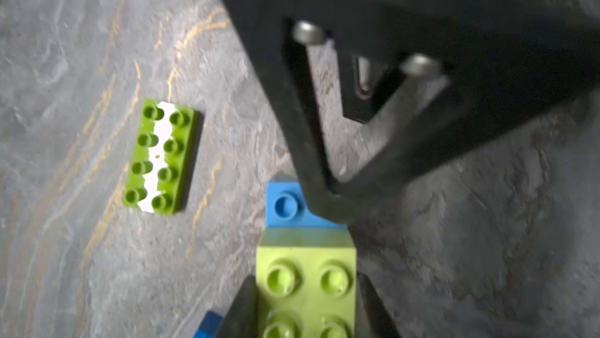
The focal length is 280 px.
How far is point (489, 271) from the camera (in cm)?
17.9
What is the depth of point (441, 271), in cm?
17.8
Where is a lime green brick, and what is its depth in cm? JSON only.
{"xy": [162, 150], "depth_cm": 16.7}
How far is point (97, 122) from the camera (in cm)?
17.6
